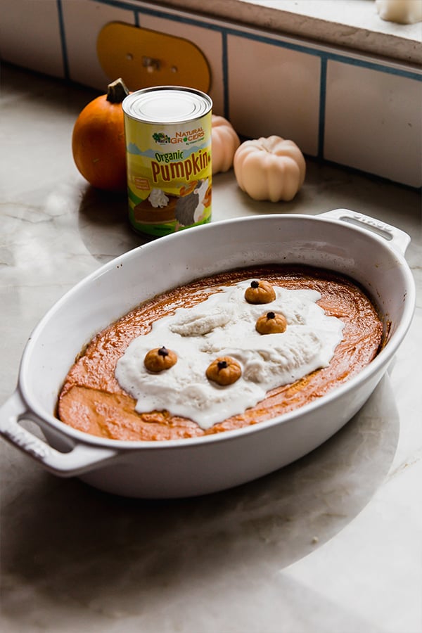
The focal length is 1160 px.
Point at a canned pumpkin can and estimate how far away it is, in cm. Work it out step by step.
Pixel: (167, 159)
Edges: (167, 86), (167, 233)
Apparent span = 233 - 86 = 147 px
Physical span ≈ 12.1 cm
Distance = focal length * physical span / apparent span = 1160 * 12.1 / 147 = 95.5 cm
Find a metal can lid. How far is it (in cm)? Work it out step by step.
Pixel: (167, 105)
Edges: (122, 105), (212, 103)
Apparent span = sqrt((212 - 122)^2 + (105 - 103)^2) = 90 px
Physical span ≈ 7.3 cm
Distance = focal length * physical span / apparent span = 1160 * 7.3 / 90 = 94.1 cm
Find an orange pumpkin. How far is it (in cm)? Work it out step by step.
Pixel: (103, 141)
Edges: (100, 188), (111, 83)
Apparent span = sqrt((111 - 100)^2 + (188 - 83)^2) = 106 px
Physical span ≈ 9.5 cm
Distance = focal length * physical span / apparent span = 1160 * 9.5 / 106 = 104.0 cm
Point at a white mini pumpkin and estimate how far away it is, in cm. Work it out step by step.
Pixel: (269, 168)
Edges: (233, 160), (304, 176)
Apparent span = sqrt((304 - 233)^2 + (176 - 160)^2) = 73 px
Physical span ≈ 6.5 cm
Distance = focal length * physical span / apparent span = 1160 * 6.5 / 73 = 103.3 cm
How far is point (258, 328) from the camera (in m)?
0.816
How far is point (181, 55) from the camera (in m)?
1.163
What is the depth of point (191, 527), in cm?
74.5
